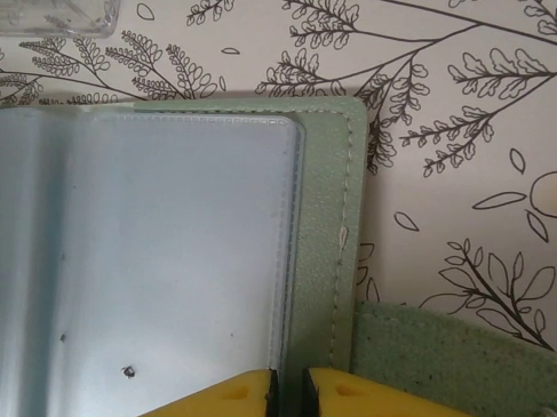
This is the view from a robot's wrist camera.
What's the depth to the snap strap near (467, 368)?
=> From where the picture was taken, the snap strap near (467, 368) is about 8.1 centimeters away.
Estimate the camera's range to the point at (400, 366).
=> From where the picture was taken, the point at (400, 366) is about 8.6 centimeters away.
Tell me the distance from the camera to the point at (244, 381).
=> From the lens, the point at (244, 381) is about 8.3 centimeters away.
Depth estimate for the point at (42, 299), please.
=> The point at (42, 299) lies at roughly 11.4 centimeters from the camera.
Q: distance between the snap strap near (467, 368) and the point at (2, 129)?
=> The snap strap near (467, 368) and the point at (2, 129) are 12.8 centimeters apart.
